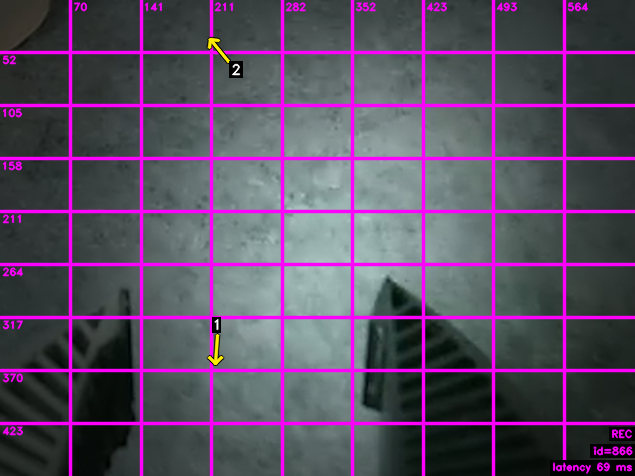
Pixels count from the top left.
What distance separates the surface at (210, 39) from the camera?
Depth: 26.1 cm.
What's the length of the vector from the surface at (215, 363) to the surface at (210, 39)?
I'd say 9.7 cm.
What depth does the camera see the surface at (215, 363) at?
That's 25.2 cm.
